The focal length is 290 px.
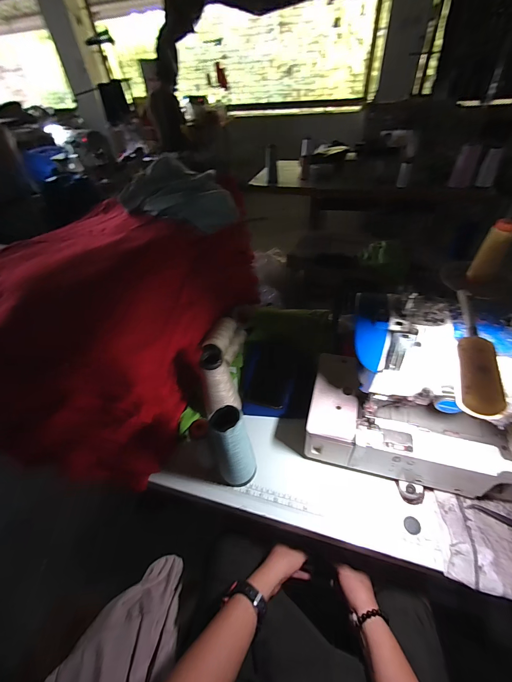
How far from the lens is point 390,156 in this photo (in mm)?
1502

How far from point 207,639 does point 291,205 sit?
7.076 ft

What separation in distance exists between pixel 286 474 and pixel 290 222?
1.913 m

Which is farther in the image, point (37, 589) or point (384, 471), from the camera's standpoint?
point (37, 589)

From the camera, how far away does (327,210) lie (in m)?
1.909

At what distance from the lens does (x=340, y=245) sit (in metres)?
1.857

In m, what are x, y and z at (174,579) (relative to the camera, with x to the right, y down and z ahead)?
(-0.165, 0.480, 0.591)

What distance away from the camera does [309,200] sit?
194.7cm

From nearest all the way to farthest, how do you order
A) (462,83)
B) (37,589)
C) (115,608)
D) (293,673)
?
(293,673), (115,608), (37,589), (462,83)

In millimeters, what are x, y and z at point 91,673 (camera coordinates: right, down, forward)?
(-266, 537, 475)

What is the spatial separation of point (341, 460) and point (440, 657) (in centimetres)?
29.1

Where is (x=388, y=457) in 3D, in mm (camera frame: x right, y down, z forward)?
(207, 181, 457)

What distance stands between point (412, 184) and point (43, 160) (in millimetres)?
2342

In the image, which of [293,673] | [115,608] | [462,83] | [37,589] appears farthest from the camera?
[462,83]

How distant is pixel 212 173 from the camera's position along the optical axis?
0.758 meters

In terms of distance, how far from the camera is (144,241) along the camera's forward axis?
57.0 cm

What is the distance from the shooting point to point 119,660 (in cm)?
47.9

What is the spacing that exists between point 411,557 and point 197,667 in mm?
313

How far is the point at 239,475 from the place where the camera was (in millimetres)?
490

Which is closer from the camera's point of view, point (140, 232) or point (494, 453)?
point (494, 453)

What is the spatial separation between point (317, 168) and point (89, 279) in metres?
1.496

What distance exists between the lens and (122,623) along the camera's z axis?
0.523 meters

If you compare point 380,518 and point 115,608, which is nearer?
point 380,518
